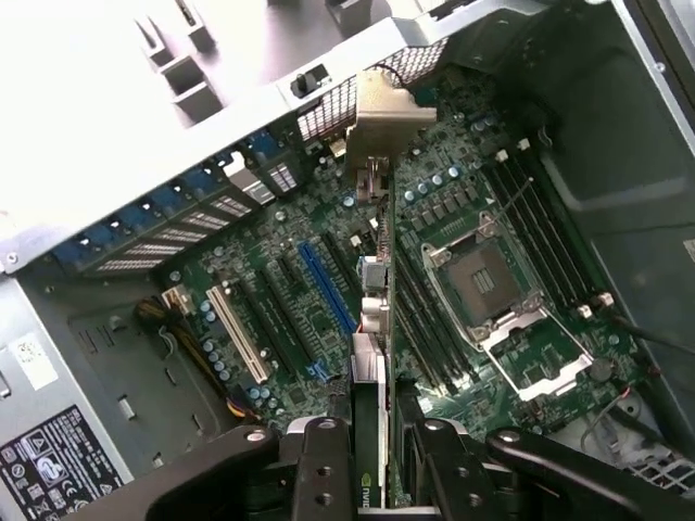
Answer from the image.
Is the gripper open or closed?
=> The gripper is closed on a circuit card.
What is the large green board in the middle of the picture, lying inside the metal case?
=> It is a computer motherboard.
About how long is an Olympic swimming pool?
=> 50 metres
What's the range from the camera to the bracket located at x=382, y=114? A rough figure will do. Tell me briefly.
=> 12 cm from the camera.
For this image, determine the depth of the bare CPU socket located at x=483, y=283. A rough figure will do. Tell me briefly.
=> Depth: 36 cm.
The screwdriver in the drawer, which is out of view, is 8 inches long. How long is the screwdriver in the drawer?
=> The screwdriver in the drawer is 8 inches long.
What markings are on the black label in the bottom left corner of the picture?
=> The black label has white warning symbols and small white print on it.
